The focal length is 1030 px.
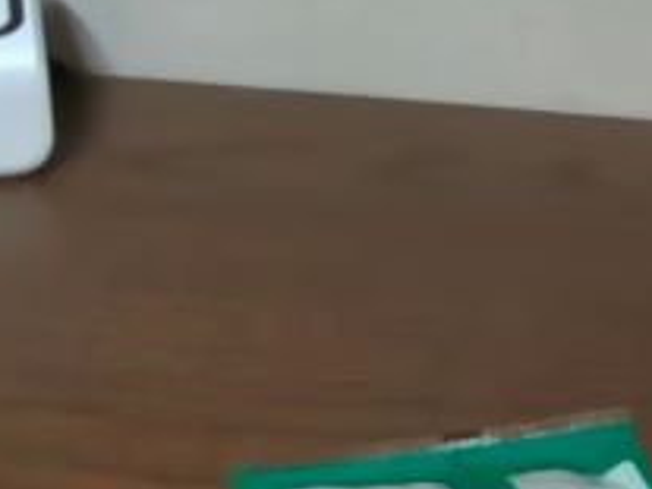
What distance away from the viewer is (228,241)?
0.472 m

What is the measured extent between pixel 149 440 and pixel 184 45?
0.321 metres

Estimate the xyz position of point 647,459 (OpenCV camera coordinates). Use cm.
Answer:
(11.5, 7.6, 35.2)

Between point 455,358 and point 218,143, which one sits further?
point 218,143

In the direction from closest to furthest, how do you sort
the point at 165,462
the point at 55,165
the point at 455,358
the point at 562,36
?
1. the point at 165,462
2. the point at 455,358
3. the point at 55,165
4. the point at 562,36

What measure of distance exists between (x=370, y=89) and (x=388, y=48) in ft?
0.094

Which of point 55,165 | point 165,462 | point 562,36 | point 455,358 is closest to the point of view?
point 165,462

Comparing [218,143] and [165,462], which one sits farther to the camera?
[218,143]

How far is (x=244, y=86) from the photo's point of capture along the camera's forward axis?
2.067ft

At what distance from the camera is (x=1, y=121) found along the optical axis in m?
0.498

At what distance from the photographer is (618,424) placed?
34.4 cm

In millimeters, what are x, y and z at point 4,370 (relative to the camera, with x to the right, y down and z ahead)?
(-115, 46, 390)

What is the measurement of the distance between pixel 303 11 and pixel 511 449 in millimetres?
347

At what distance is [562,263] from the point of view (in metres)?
0.465

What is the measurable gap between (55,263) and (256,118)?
0.577ft

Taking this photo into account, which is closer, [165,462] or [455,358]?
[165,462]

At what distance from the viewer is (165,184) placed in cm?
51.8

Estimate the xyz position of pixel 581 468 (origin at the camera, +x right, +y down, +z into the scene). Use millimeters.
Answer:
(83, 72, 322)

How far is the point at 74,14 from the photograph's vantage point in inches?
24.35

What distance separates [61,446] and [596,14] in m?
0.393

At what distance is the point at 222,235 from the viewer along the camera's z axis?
0.478 m

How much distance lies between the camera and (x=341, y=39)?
2.000 feet

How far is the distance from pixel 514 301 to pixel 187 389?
146 millimetres
